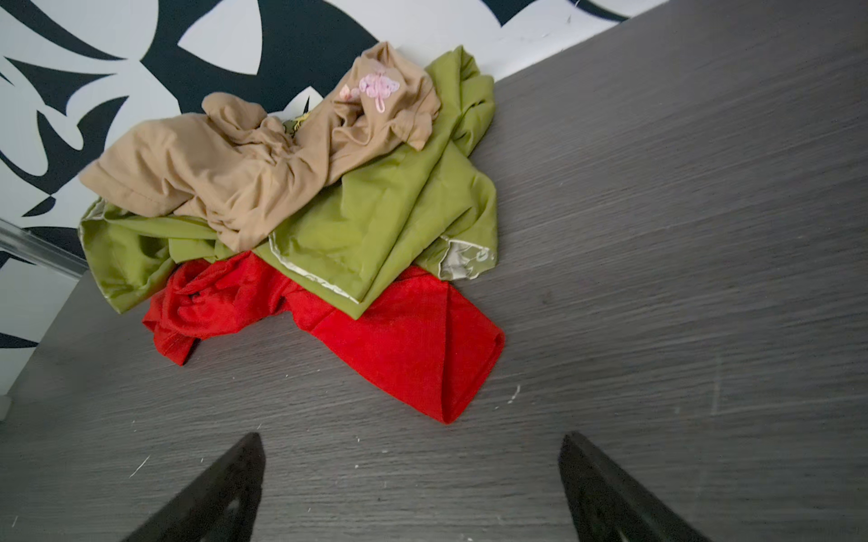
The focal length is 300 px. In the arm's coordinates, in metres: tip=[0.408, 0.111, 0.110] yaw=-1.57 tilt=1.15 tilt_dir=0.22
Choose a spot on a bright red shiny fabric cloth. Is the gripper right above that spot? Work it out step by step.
Bright red shiny fabric cloth: at (408, 343)
Where the gripper would land: (491, 472)
Error right in the picture ≈ -0.043 m
Error up in the picture ≈ 0.073 m
Picture right, in the arm's axes = (cos(yaw), sin(yaw)) = (cos(-1.57), sin(-1.57)) = (0.001, -1.000)
Picture up, in the arm's axes = (-sin(yaw), cos(yaw)) = (1.000, 0.001)
Move = error right * picture right + error up * picture up = -0.043 * (0.001, -1.000) + 0.073 * (1.000, 0.001) = (0.073, 0.043) m
Goal = tip + move = (0.408, 0.111) + (0.073, 0.043) = (0.481, 0.154) m
Length of the move = sqrt(0.073^2 + 0.043^2) = 0.085 m
Lined up (within 0.02 m)? 0.085 >= 0.02, so no
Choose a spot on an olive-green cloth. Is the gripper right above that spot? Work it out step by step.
Olive-green cloth: at (389, 210)
Where the gripper would land: (491, 472)
Error right in the picture ≈ -0.038 m
Error up in the picture ≈ 0.153 m
Picture right, in the arm's axes = (cos(yaw), sin(yaw)) = (cos(-1.57), sin(-1.57)) = (0.001, -1.000)
Picture up, in the arm's axes = (-sin(yaw), cos(yaw)) = (1.000, 0.001)
Move = error right * picture right + error up * picture up = -0.038 * (0.001, -1.000) + 0.153 * (1.000, 0.001) = (0.153, 0.038) m
Goal = tip + move = (0.408, 0.111) + (0.153, 0.038) = (0.561, 0.149) m
Length of the move = sqrt(0.153^2 + 0.038^2) = 0.158 m
Lined up (within 0.02 m)? 0.158 >= 0.02, so no
